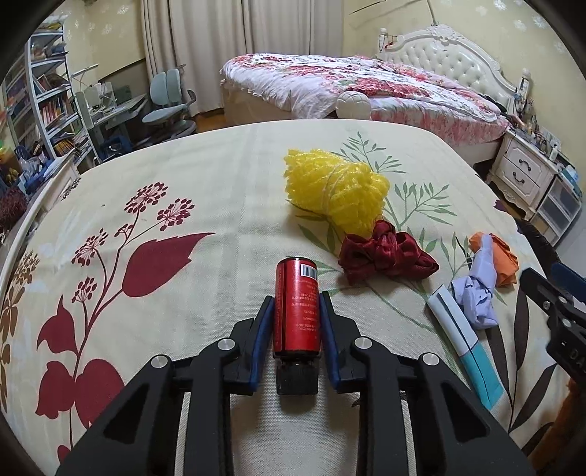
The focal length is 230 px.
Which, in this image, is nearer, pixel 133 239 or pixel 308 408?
pixel 308 408

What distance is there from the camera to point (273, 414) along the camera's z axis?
0.089 meters

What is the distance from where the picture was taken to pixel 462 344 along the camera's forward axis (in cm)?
9.7

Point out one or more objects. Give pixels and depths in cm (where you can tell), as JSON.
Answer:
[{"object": "red tube", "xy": [297, 307], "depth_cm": 10.1}, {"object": "bedspread", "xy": [183, 190], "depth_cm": 21.1}, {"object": "yellow mesh", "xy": [335, 190]}]

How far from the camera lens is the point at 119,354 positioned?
0.103 metres

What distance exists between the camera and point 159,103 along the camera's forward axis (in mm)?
1673

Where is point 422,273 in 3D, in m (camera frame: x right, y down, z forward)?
(0.082, 0.018, 0.128)

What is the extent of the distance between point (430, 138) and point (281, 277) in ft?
1.212

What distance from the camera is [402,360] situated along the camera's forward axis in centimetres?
6.8

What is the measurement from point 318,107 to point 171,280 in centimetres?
57.7

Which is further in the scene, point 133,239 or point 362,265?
point 133,239

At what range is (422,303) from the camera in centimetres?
12.5

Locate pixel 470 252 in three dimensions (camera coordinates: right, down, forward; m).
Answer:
(0.151, 0.005, 0.150)

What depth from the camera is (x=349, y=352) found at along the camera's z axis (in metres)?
0.073

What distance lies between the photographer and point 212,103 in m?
2.206

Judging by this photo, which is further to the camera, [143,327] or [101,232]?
[101,232]

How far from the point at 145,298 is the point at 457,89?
2.038 meters

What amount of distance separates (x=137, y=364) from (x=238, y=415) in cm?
7.2
